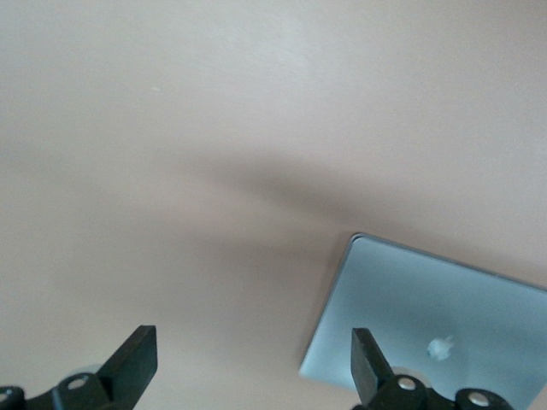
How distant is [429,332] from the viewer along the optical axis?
40.7 cm

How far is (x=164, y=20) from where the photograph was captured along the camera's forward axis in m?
0.325

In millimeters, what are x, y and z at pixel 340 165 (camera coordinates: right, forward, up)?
(70, 360, 47)

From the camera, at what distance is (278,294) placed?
0.407 metres

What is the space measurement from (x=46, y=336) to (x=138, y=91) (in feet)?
1.140

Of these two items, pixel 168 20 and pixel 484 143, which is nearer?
pixel 168 20

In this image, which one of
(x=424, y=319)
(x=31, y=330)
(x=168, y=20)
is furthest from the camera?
(x=31, y=330)

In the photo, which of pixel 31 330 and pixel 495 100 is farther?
pixel 31 330

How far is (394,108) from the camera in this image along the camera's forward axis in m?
0.341

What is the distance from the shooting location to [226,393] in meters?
0.453

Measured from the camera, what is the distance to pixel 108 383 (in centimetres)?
11.2

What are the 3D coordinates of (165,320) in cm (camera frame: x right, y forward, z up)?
(-14.2, 42.3, -14.4)

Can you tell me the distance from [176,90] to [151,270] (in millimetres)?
213

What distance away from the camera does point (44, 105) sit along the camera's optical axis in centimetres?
35.2

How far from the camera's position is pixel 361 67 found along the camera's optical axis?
1.085ft

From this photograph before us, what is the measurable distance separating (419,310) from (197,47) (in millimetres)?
388

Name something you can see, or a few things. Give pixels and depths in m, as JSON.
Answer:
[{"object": "lid", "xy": [479, 299], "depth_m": 0.394}]

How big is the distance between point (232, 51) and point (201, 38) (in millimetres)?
34
